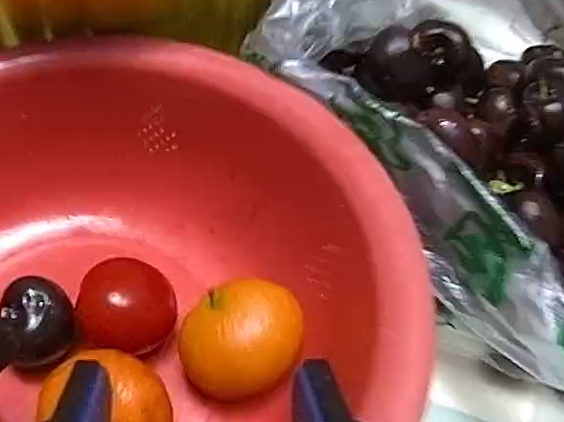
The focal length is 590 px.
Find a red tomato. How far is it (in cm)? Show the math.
Pixel: (127, 306)
Edge pixels: (75, 296), (178, 313)
Span in the image = sqrt((178 - 75)^2 + (313 - 296)^2) = 104 px
True span ≈ 3.2 cm
Distance = focal length * true span / span in the image = 590 * 3.2 / 104 = 18.2 cm
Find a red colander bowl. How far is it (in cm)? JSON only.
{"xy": [197, 136], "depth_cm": 20.4}
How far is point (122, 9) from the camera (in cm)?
20.0
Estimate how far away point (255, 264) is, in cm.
20.1
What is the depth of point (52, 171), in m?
0.218
